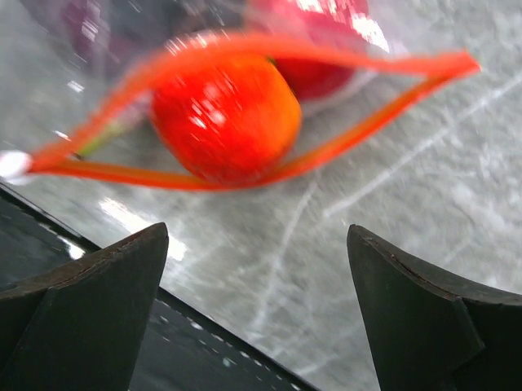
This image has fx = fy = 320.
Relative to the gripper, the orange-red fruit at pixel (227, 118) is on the left.
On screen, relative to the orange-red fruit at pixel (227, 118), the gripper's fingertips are lower.
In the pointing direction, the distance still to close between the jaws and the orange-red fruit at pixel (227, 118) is 0.04 m.
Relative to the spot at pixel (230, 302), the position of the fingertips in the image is higher.
